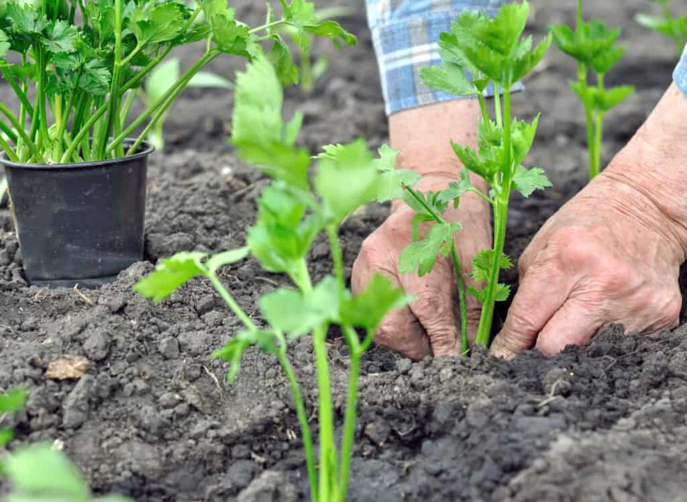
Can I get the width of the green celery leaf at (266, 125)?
That'd be about 3.3 centimetres.
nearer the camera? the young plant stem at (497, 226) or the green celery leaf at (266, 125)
The green celery leaf sits closer.
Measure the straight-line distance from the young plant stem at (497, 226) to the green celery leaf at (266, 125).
Estimated: 18.4 centimetres.
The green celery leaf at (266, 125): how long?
I'd say 5.7 centimetres.
